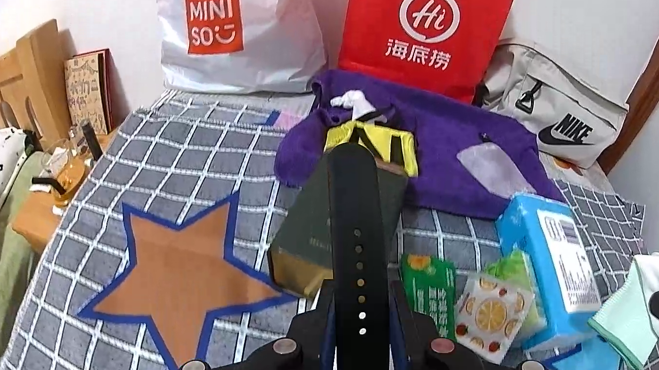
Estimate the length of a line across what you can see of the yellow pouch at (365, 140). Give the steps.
Actual span: about 9.8 cm
Opposite edges: (329, 129), (415, 155)
Span in pixels = sqrt((415 - 329)^2 + (155 - 129)^2) = 90 px
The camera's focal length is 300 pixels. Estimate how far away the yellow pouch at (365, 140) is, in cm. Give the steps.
Depth = focal length * actual span / span in pixels = 300 * 9.8 / 90 = 32.7 cm
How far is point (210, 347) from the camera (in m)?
0.185
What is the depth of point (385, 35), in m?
0.371
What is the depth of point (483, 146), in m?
0.404
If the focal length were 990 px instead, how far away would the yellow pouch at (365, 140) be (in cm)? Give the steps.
Depth = focal length * actual span / span in pixels = 990 * 9.8 / 90 = 107.8 cm
